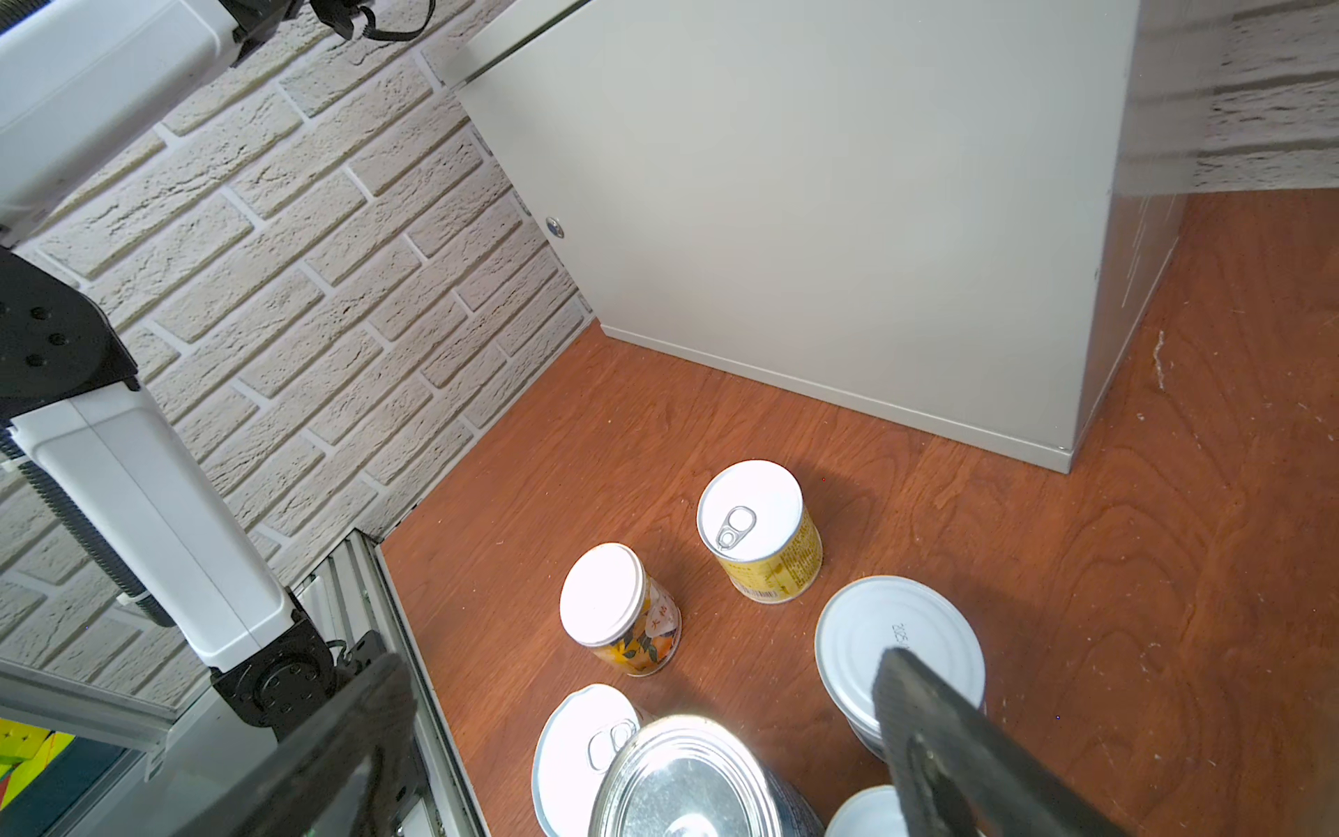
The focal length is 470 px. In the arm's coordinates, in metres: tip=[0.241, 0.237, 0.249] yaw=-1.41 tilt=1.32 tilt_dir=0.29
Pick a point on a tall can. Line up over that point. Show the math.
Tall can: pixel (689, 782)
Where the gripper would land: below the image
Offset right in the image ≈ -0.048 m
Offset up in the image ≈ 0.011 m
Image right, in the arm's axes = (cos(yaw), sin(yaw)) = (cos(-1.41), sin(-1.41)) = (0.160, -0.987)
Image up, in the arm's axes = (-sin(yaw), cos(yaw)) = (0.987, 0.160)
Move = offset right × image right + offset up × image up = -0.048 × (0.160, -0.987) + 0.011 × (0.987, 0.160) = (0.003, 0.049) m
Target = tip + move = (0.241, 0.237) + (0.003, 0.049) = (0.244, 0.286) m
Distance to move = √(0.003² + 0.049²) = 0.049 m
Lined up already (within 0.02 m)? 0.049 ≥ 0.02, so no
